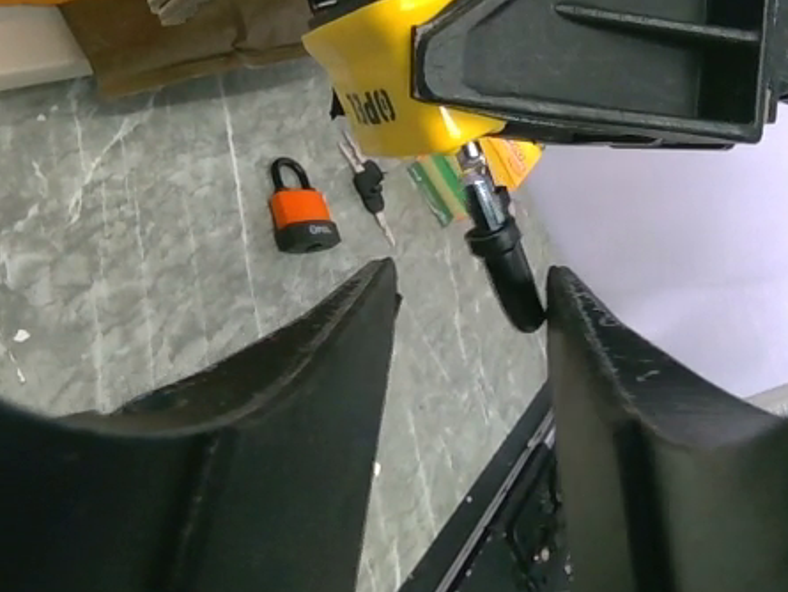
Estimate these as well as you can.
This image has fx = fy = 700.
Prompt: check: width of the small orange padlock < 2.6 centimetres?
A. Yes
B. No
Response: B

